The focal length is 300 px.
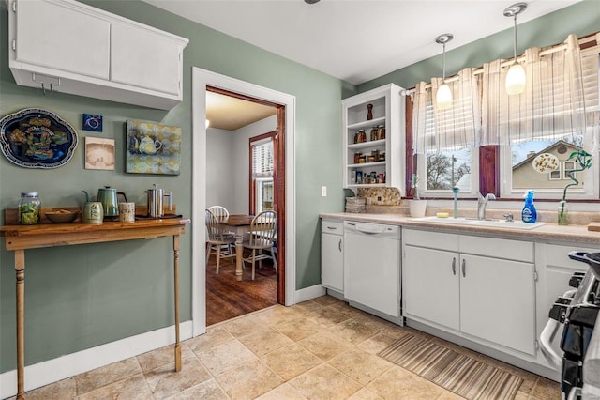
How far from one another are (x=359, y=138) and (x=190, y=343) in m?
2.70

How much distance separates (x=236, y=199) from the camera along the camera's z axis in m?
6.48

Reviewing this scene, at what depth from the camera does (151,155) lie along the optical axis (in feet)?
7.19

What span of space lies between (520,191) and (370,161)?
1457 millimetres

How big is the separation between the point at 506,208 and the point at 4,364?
145 inches

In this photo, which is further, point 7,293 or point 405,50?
point 405,50

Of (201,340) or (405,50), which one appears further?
(405,50)

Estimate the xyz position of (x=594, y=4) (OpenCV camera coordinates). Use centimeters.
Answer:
(207, -137, 210)

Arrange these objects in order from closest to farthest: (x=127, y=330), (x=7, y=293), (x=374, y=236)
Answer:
(x=7, y=293) < (x=127, y=330) < (x=374, y=236)

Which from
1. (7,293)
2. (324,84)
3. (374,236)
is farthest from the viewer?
(324,84)

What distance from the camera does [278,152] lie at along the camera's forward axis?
3129 mm

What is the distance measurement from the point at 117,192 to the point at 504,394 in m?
2.72

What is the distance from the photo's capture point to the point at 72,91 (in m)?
1.87

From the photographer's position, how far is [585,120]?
6.82 ft

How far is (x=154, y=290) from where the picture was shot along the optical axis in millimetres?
2250

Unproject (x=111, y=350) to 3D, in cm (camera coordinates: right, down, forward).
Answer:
(-130, 103, 205)

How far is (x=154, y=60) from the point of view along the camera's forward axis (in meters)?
1.96

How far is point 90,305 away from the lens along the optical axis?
199 centimetres

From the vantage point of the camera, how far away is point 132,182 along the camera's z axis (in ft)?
7.00

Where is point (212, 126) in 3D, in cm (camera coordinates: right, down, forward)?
(-183, -154, 623)

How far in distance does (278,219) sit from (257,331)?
1.11 metres

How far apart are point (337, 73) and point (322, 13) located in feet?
3.81
